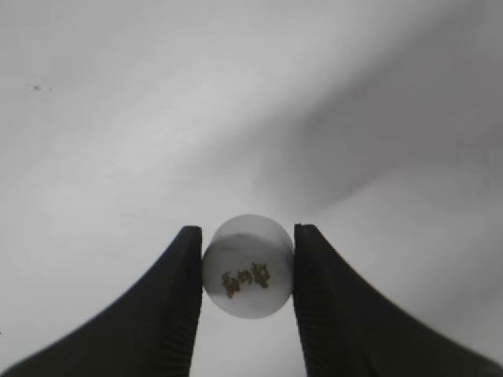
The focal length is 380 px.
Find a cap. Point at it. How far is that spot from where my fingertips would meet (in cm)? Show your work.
Where the fingertips would meet: at (249, 255), depth ≈ 12.1 cm
Cap: at (249, 266), depth ≈ 11.5 cm
Forward = object depth - fingertip depth = 11.5 - 12.1 = -0.6 cm
Right of the fingertips ≈ 0.0 cm
Down from the fingertips ≈ 0.2 cm
Distance = sqrt(forward^2 + right^2 + down^2) = sqrt((-0.6)^2 + 0.0^2 + 0.2^2) = 0.6 cm
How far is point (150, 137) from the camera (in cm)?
16.4
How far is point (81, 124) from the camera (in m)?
0.167
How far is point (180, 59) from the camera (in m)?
0.152
